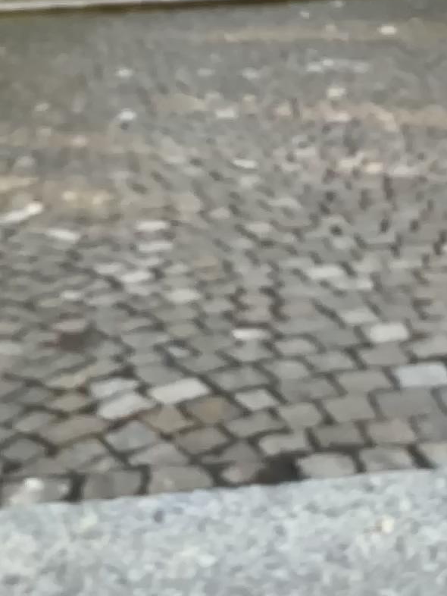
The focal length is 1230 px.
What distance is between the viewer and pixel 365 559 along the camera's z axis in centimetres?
164

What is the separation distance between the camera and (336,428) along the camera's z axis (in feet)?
6.68

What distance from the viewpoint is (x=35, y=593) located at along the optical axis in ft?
5.20

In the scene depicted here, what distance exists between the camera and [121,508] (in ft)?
5.92

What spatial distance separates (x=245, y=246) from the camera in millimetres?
3075

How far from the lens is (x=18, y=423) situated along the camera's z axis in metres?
2.11

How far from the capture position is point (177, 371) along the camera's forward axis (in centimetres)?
229

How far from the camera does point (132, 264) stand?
2984 millimetres
